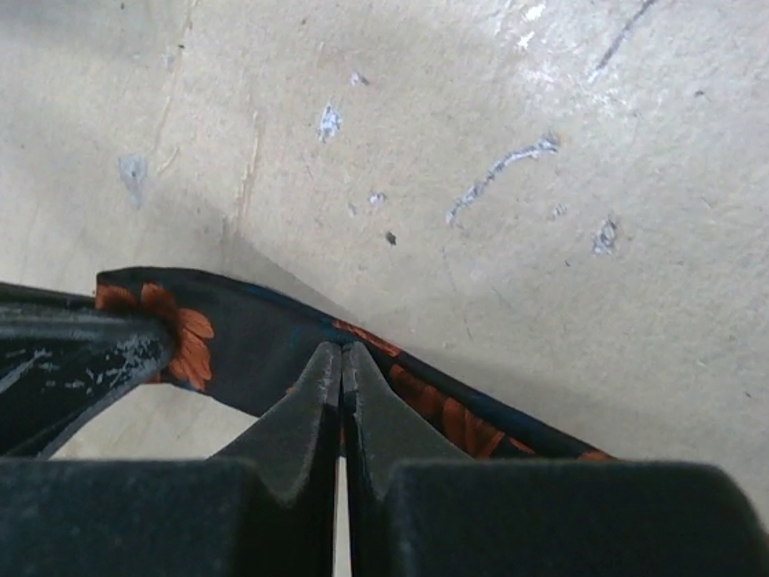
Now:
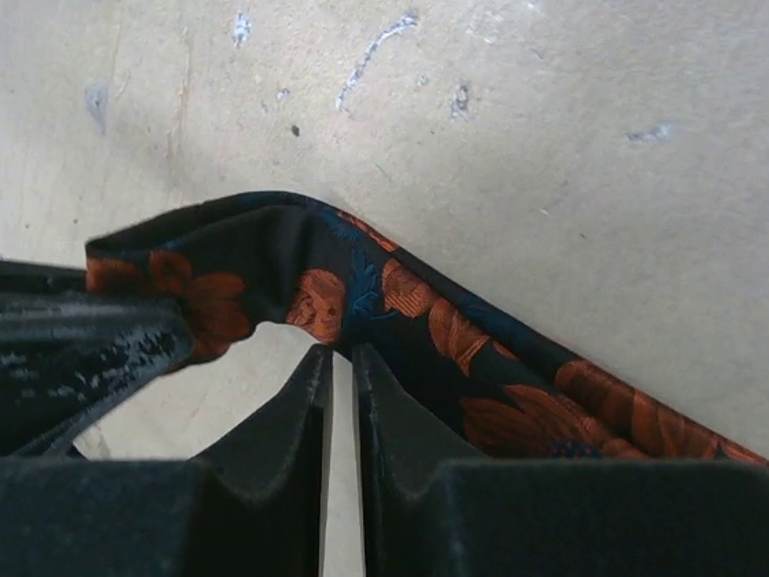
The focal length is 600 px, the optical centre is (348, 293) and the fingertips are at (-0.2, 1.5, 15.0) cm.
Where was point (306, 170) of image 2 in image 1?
[400, 281]
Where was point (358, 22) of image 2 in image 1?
[481, 138]
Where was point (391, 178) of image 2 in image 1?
[510, 304]
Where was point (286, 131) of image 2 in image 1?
[379, 237]
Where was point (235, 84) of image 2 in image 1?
[317, 180]
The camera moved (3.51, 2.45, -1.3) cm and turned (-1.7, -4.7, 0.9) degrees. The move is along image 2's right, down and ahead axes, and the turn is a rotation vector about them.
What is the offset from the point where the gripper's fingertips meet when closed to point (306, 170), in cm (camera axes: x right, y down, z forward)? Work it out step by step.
In image 1: (400, 281)
Lens distortion: small
Corrected for the turn = (400, 281) rotated by (1.7, 4.7, -0.9) degrees = (450, 262)
Shift in x = 450 - 306 = 144 px
Pixels from centre = 450 - 348 = 102 px
Depth = (focal length * move right - pixels from centre * move ahead) / shift = (600 * 3.51 - 102 * (-1.3)) / 144 = (2106 - (-132.6)) / 144 = 2238.6 / 144 = 15.5 cm
Right of the camera = (x - centre x) * depth / focal length = (306 - 348) * 15.5 / 600 = -1.1 cm
Down from the camera = (y - centre y) * depth / focal length = (170 - 293) * 15.5 / 600 = -3.2 cm
From the fingertips = (right, down, depth) - fingertips = (-1.1, -3.2, 15.5) - (-0.2, 1.5, 15.0) = (-0.9, -4.7, 0.5) cm
Would closing now pinch that exact spot? no
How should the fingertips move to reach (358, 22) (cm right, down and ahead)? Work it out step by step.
In image 1: (481, 138)
Lens distortion: small
Corrected for the turn = (481, 138) rotated by (1.7, 4.7, -0.9) degrees = (532, 113)
Shift in x = 532 - 358 = 174 px
Pixels from centre = 532 - 348 = 184 px
Depth = (focal length * move right - pixels from centre * move ahead) / shift = (600 * 3.51 - 184 * (-1.3)) / 174 = (2106 - (-239.2)) / 174 = 2345.2 / 174 = 13.5 cm
Right of the camera = (x - centre x) * depth / focal length = (358 - 348) * 13.5 / 600 = 0.2 cm
Down from the camera = (y - centre y) * depth / focal length = (22 - 293) * 13.5 / 600 = -6.1 cm
From the fingertips = (right, down, depth) - fingertips = (0.2, -6.1, 13.5) - (-0.2, 1.5, 15.0) = (0.4, -7.6, -1.5) cm
Would closing now pinch that exact spot? no
